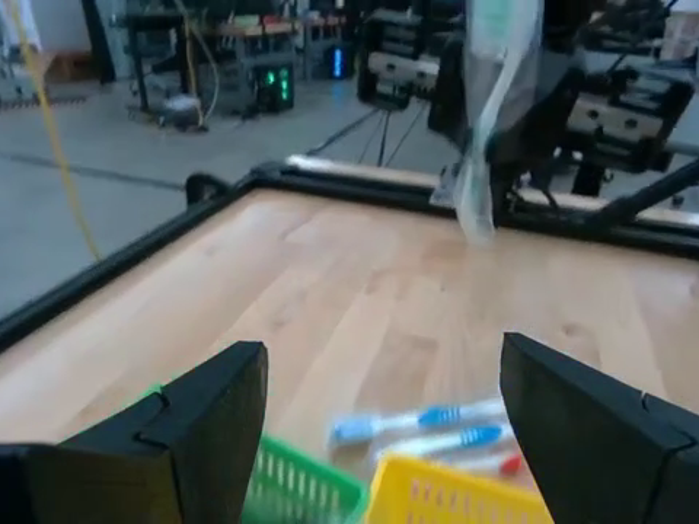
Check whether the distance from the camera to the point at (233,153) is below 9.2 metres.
yep
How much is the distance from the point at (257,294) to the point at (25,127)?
4.96 metres
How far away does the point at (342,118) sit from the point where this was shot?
4.79 metres
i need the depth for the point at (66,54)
5.44 metres
